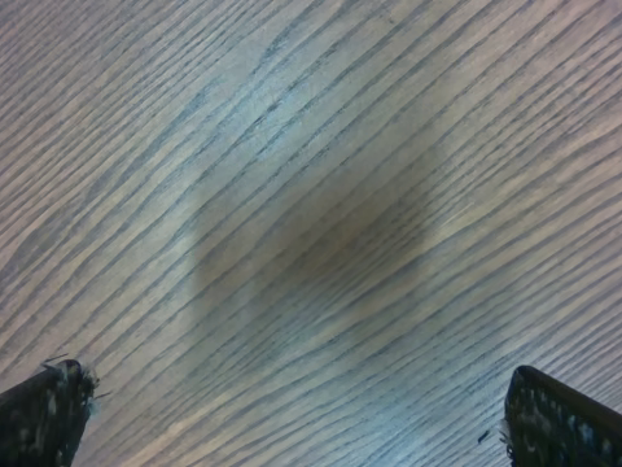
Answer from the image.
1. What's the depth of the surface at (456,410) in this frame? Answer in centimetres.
It's roughly 21.2 centimetres from the lens.
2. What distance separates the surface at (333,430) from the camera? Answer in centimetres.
Its depth is about 21.4 centimetres.
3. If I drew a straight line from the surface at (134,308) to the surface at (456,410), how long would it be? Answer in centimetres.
Just about 16.9 centimetres.
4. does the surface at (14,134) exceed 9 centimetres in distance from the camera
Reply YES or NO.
YES
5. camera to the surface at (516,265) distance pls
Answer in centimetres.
Estimated at 20.1 centimetres.
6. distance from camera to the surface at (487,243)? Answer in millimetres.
I'd say 200 millimetres.
